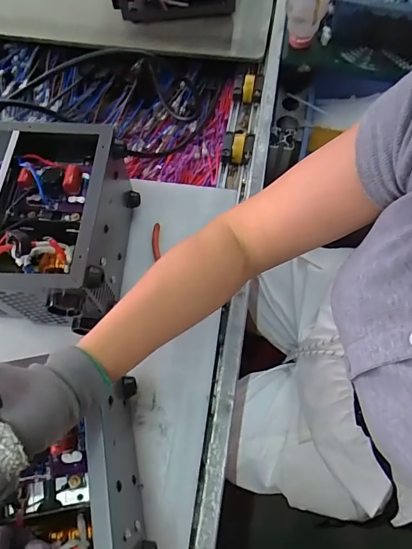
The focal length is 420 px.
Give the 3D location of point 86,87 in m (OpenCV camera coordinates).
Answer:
(-0.230, -0.358, 0.786)

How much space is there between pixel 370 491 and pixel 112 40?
2.619 feet

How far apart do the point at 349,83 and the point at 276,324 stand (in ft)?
1.50

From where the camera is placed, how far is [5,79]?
783 mm

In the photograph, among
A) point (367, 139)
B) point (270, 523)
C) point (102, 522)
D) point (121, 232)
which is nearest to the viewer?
point (367, 139)

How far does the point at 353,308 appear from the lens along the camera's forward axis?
32.7 cm

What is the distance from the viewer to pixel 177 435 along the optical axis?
495mm

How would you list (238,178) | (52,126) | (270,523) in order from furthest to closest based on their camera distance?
(270,523) → (238,178) → (52,126)

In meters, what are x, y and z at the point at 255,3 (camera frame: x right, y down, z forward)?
(0.099, -0.547, 0.831)

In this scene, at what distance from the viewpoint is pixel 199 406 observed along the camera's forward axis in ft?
1.66

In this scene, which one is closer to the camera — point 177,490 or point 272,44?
point 177,490

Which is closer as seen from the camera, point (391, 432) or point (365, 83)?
point (391, 432)

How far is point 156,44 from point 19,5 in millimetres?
356

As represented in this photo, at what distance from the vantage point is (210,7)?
73.7 centimetres

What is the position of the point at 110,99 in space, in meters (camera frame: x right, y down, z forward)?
(-0.177, -0.324, 0.762)

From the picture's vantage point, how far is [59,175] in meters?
0.46

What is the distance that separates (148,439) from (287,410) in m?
0.22

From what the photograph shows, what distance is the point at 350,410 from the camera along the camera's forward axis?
509 mm

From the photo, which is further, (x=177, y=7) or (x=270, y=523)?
(x=270, y=523)

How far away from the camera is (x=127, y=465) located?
0.48 metres

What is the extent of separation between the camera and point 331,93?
762 mm

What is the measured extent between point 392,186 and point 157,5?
0.62 meters

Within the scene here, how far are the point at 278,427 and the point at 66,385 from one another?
39.5 cm
